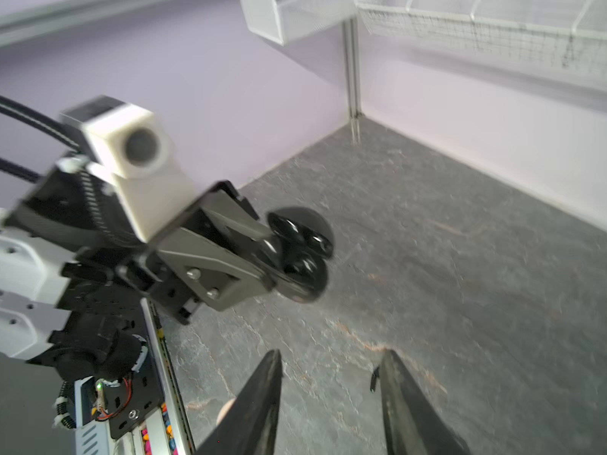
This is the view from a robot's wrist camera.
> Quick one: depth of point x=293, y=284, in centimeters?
Its depth is about 14.7 centimeters.
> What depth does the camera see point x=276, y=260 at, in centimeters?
14.7 centimeters, roughly.
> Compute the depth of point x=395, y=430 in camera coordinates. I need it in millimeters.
Roughly 75 millimeters.
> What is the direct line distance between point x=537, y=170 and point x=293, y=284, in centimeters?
My estimate is 59.8 centimeters.
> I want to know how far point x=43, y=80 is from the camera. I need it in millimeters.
Around 456 millimeters.
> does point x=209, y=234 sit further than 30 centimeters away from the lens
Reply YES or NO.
NO.
